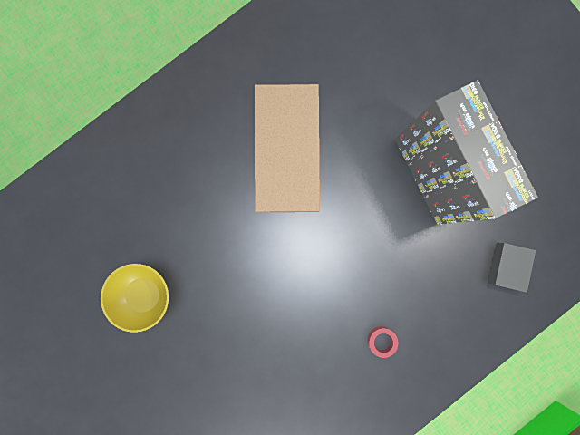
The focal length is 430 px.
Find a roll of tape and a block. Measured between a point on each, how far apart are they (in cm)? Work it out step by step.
Roll of tape: pixel (387, 351), depth ≈ 71.8 cm
Block: pixel (512, 266), depth ≈ 71.1 cm
Offset across the image ≈ 24.8 cm
Depth offset = 71.8 - 71.1 = 0.7 cm
Distance = sqrt(offset across the image^2 + depth offset^2) = sqrt(24.8^2 + 0.7^2) = 24.8 cm
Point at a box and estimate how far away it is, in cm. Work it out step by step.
Pixel: (286, 148)
Edge pixels: (287, 84), (287, 211)
Size in the image = 211 - 84 = 127 px
True size ≈ 21.2 cm
Depth = focal length * true size / size in the image = 430 * 21.2 / 127 = 71.8 cm
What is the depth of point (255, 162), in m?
0.72
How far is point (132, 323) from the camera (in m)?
0.71
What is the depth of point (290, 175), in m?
0.72
